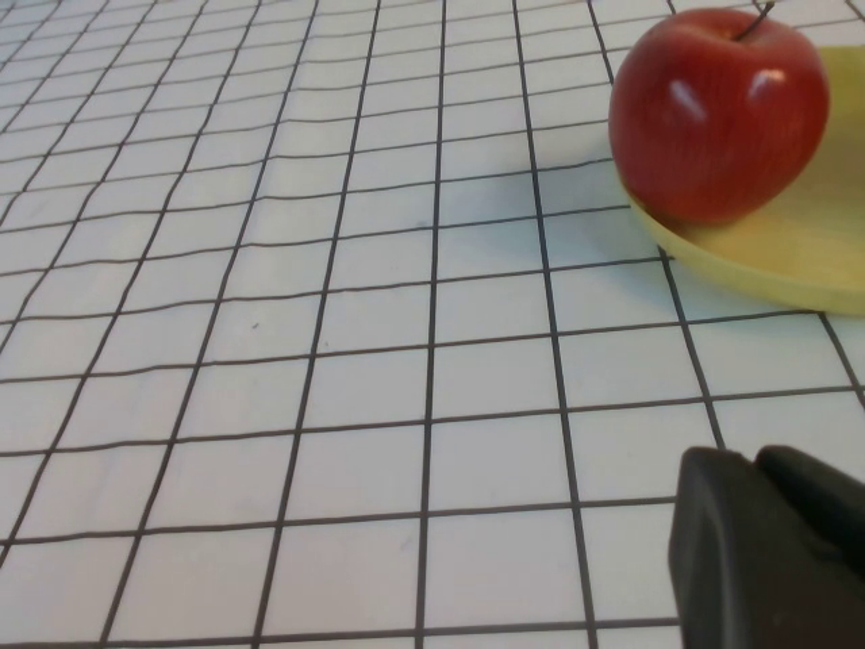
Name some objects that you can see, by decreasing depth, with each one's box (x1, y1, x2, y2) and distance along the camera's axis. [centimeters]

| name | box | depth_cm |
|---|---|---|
| yellow plate | [631, 47, 865, 315] | 32.2 |
| red apple | [610, 9, 829, 223] | 29.1 |

